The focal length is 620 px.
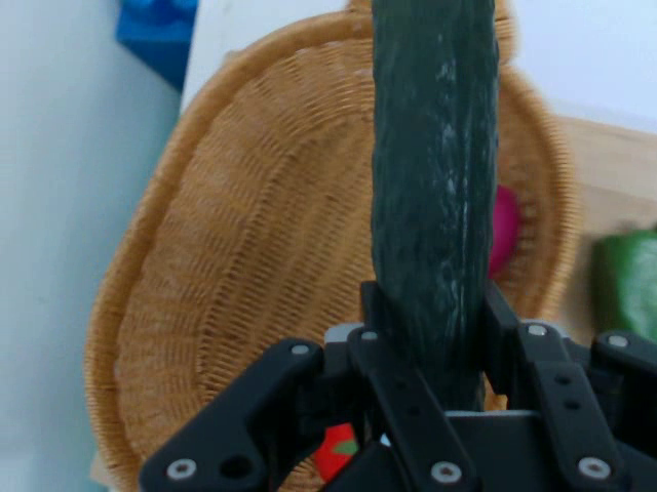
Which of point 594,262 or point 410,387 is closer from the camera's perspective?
point 410,387

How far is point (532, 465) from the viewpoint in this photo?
10.4 cm

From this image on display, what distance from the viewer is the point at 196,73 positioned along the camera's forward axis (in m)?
0.515

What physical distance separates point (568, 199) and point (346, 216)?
15.8 centimetres

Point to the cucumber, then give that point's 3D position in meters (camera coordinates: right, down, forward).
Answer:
(436, 185), at (0.028, -0.016, 0.164)

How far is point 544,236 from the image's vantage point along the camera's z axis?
1.223 ft

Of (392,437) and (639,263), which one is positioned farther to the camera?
(639,263)

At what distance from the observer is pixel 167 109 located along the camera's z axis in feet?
2.638

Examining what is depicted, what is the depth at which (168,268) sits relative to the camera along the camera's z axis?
1.444ft

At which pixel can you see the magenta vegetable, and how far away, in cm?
(503, 231), 38.8 cm

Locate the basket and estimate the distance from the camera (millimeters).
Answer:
(227, 267), 461 millimeters

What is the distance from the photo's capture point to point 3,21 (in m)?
0.556

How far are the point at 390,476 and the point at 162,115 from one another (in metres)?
0.756

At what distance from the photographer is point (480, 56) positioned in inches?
6.40

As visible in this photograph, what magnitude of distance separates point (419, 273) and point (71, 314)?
22.21 inches

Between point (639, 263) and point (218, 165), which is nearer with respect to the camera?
point (639, 263)

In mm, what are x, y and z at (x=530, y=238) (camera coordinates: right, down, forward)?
(125, -4, 389)

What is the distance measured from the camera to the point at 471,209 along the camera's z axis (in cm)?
16.7

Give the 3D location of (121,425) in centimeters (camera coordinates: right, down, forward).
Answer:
(-13.5, 11.8, 40.8)

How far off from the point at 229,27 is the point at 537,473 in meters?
0.480
